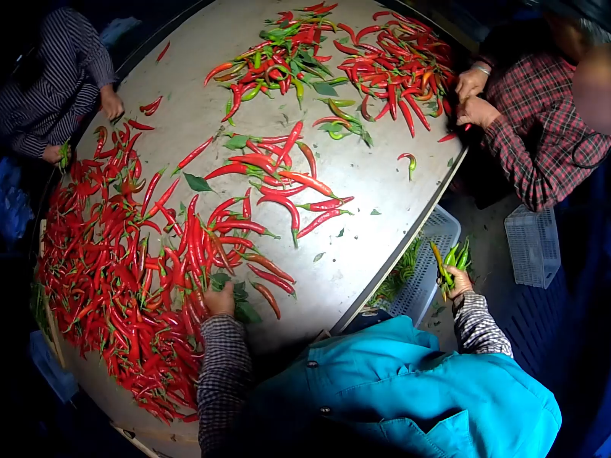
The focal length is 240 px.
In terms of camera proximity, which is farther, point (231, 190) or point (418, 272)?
point (418, 272)

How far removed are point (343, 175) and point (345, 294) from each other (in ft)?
0.952

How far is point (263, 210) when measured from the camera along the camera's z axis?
55.8cm

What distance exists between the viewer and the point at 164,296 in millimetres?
517

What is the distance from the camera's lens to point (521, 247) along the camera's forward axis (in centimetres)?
119.3

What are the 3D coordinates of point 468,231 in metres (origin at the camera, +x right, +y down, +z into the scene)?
(1.084, 0.014, 1.299)

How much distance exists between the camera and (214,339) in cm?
38.8

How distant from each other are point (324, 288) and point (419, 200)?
1.080 ft

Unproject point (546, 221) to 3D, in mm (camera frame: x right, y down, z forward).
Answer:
(1861, -70, 1096)

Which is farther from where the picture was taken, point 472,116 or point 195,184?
point 195,184

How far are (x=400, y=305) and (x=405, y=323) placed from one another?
0.726 metres

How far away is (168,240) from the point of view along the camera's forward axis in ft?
1.803

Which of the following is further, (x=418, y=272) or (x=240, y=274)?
(x=418, y=272)

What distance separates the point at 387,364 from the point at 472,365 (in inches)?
3.77

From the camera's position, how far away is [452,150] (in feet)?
1.825

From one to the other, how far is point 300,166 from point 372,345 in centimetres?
43.3

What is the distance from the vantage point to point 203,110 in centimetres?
56.8

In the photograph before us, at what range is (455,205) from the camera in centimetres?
134.8

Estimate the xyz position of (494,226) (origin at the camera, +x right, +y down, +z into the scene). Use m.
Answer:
(1.413, -0.022, 1.355)

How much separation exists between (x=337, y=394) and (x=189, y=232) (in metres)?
0.474

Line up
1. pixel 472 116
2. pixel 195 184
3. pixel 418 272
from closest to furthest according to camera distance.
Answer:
pixel 472 116 < pixel 195 184 < pixel 418 272

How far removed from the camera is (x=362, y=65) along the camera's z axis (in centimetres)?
54.8

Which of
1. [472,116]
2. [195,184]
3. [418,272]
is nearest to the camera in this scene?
[472,116]
